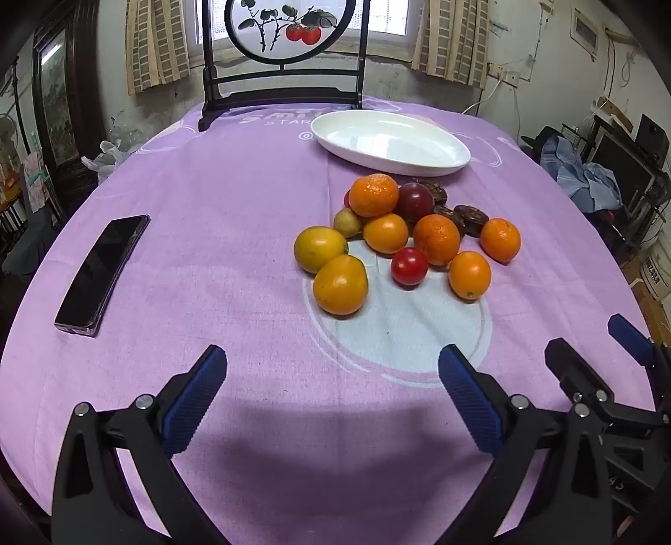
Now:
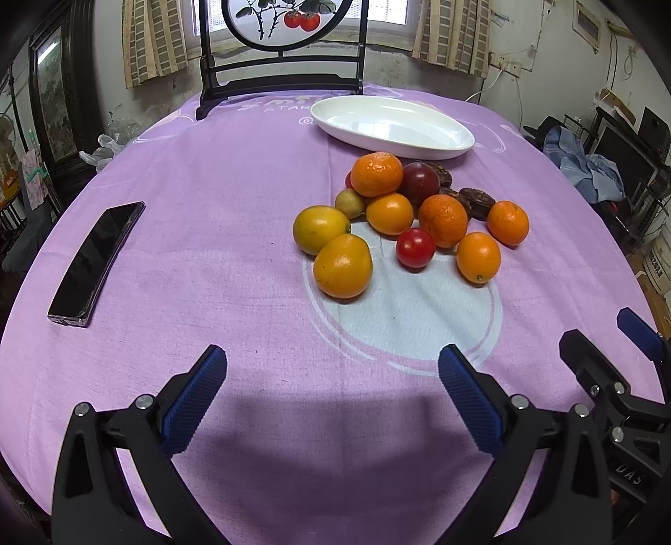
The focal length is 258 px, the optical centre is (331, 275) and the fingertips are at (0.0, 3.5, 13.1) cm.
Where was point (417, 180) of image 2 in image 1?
[413, 200]
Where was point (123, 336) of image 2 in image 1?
[131, 347]
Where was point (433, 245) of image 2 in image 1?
[427, 264]
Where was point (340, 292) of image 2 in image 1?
[337, 309]
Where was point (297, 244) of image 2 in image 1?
[297, 262]
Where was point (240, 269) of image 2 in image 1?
[243, 286]
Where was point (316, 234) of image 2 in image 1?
[316, 254]
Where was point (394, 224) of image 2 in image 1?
[389, 244]
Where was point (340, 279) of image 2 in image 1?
[337, 297]
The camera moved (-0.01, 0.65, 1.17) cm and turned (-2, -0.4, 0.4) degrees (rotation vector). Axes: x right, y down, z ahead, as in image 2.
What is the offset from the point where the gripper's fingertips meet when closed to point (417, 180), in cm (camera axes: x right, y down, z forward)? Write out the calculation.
Same point in image 1: (413, 200)
Lens distortion: small
Without the rotation = (413, 200) rotated by (2, 0.4, -0.4) degrees = (415, 189)
Parallax in y = 189 − 180 = 9 px, too small to triangulate
Depth ≈ 19.7 cm
Right of the camera ≈ 7.2 cm
Down from the camera ≈ -8.0 cm
Offset = (right, down, depth) − fingertips = (7.2, -8.0, 19.7) − (0.0, 3.5, 13.1) = (7.2, -11.5, 6.6) cm
If I closed now, would that point be between the fingertips? no
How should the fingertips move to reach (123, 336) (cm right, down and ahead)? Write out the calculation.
Same point in image 1: (131, 347)
Lens distortion: too large to triangulate
Depth ≈ 14.2 cm
Right of the camera ≈ -15.5 cm
Down from the camera ≈ 4.5 cm
Offset = (right, down, depth) − fingertips = (-15.5, 4.5, 14.2) − (0.0, 3.5, 13.1) = (-15.5, 1.0, 1.1) cm
If I closed now, would that point be between the fingertips? no
